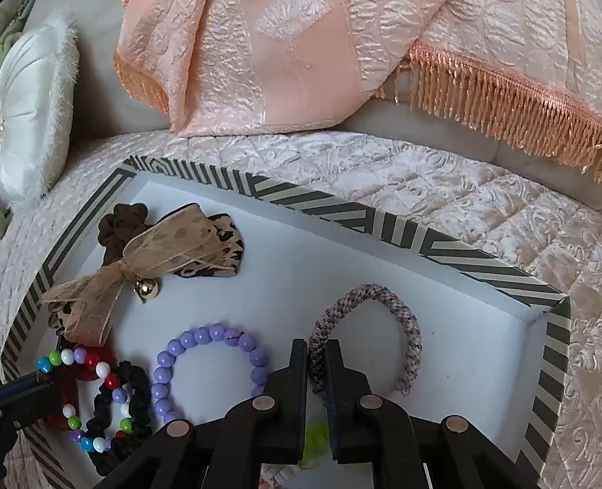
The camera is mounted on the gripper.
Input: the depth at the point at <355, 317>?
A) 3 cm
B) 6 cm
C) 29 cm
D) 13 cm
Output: D
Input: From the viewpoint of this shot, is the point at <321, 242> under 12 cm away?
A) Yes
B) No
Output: B
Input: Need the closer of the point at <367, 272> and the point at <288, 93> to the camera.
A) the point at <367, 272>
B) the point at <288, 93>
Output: A
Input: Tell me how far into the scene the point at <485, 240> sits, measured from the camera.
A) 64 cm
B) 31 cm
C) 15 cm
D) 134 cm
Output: C
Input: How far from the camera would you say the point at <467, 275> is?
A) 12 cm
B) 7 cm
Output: A
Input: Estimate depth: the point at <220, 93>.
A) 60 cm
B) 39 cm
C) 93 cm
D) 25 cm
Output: D
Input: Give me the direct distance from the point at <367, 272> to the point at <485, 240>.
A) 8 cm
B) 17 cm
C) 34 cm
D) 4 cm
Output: A
